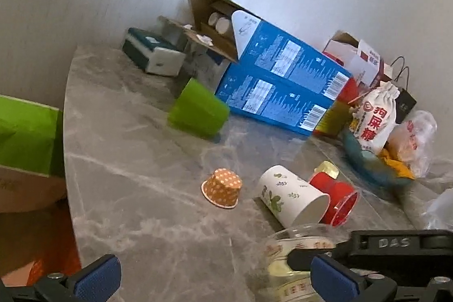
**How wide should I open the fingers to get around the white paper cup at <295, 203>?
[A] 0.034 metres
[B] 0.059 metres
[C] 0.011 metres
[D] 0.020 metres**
B

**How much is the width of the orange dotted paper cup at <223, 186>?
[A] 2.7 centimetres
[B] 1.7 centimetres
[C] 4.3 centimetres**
C

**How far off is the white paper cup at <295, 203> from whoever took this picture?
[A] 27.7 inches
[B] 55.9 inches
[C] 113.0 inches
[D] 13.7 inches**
D

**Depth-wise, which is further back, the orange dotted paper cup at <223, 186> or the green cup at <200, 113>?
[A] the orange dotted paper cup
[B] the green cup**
B

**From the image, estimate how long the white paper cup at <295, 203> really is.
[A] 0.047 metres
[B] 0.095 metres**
B

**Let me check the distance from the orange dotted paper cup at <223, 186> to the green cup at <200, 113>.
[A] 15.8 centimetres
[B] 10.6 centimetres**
A

